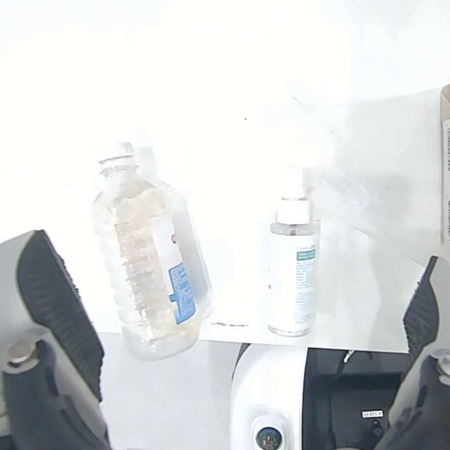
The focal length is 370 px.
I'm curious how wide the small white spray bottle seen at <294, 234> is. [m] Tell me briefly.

Around 0.040m, I'd say.

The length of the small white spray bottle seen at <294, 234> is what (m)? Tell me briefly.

Somewhere around 0.144m.

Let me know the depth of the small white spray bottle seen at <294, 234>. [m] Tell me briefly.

Around 0.299m.

